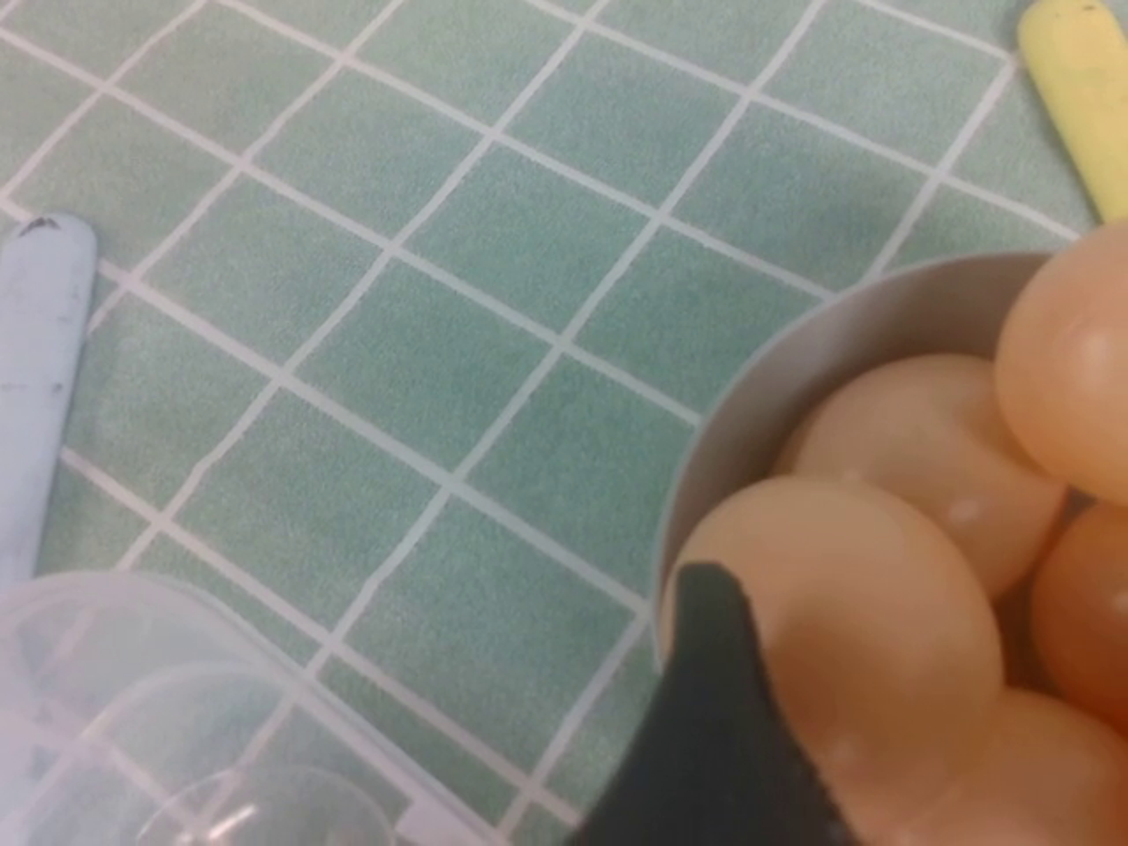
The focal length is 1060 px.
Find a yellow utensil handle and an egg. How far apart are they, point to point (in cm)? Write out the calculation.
Yellow utensil handle: pixel (1070, 39), depth ≈ 22.8 cm
Egg: pixel (919, 430), depth ≈ 16.3 cm
Gap in the image plane ≈ 10.0 cm
Depth gap = 22.8 - 16.3 = 6.5 cm
Total distance = √(gap in the image plane² + depth gap²) = √(10.0² + 6.5²) = 11.9 cm
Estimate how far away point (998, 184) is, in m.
0.23
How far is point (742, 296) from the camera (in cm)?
22.4
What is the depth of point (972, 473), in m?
0.15
